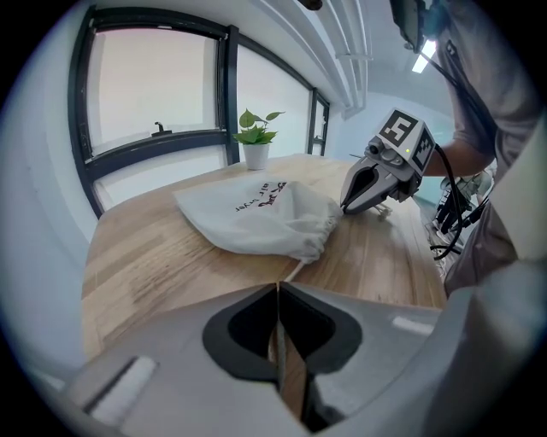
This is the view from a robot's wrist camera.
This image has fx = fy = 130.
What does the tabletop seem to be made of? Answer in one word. Wood
the drawstring at x=295, y=272 vs the point at x=391, y=241, which is further away point at x=391, y=241
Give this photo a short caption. Grippers at a table by a window
Estimate depth: the point at x=196, y=179. Measure in centimeters. Roughly is fine. Just the number. 39
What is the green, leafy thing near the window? It is a small plant in a white pot.
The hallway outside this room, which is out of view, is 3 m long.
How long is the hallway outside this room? The hallway is 3 m long.
